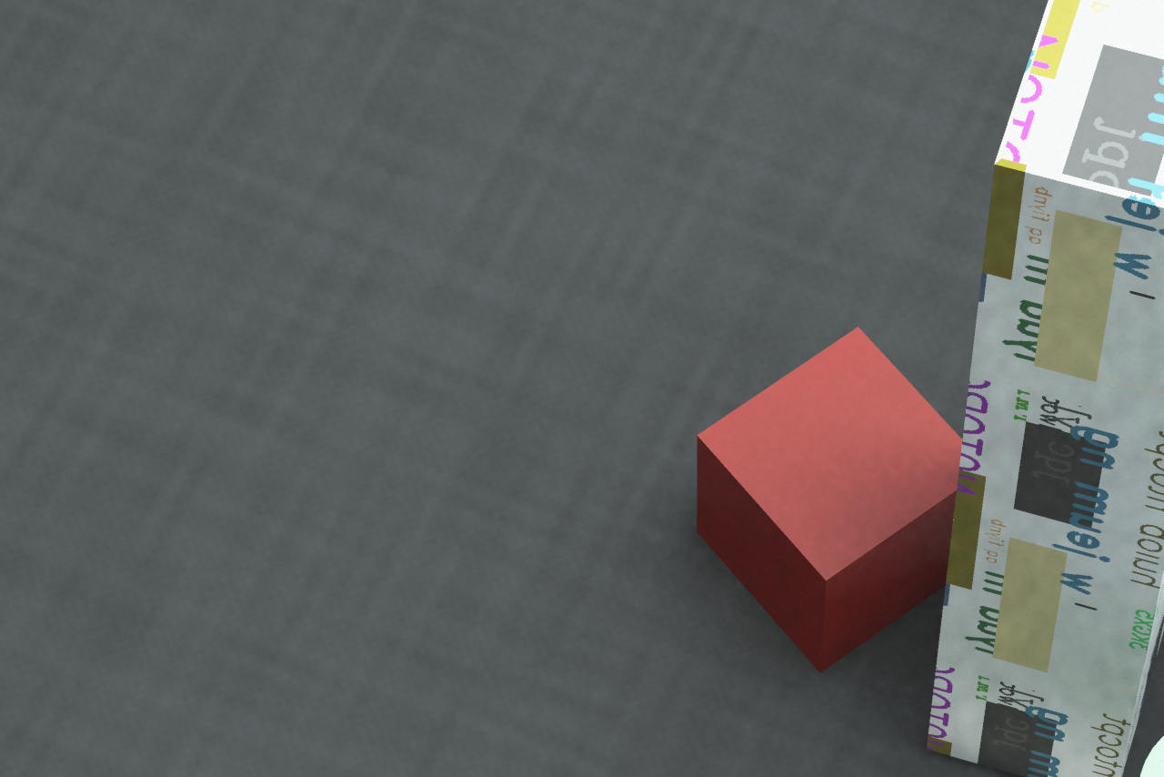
How much distance lies between the spot at column 1118, row 192 and the spot at column 802, row 433, point to point in centimetres? Answer in a sentence. -> I'd say 18 cm.
What depth does the camera see the block at column 832, row 498 at in centimetres? Answer in a sentence. -> I'd say 79 cm.
How much distance separates the camera from the spot at column 666, row 297 in centimetres? Answer in a sentence. -> The spot at column 666, row 297 sits about 85 cm away.
Looking at this photo, what's the depth of the spot at column 802, row 433 in centimetres? Tell me briefly. -> Looks like 79 cm.
Does the camera see the spot at column 810, row 457 at a greater distance than the spot at column 1118, row 192? Return a boolean. -> true
Let me know the depth of the spot at column 1080, row 527. (in centimetres) Answer in a sentence. -> The spot at column 1080, row 527 sits about 71 cm away.
how far apart the block at column 832, row 498 and the spot at column 1080, row 527
(in centimetres) Tell me briefly. -> Around 9 cm, point to point.
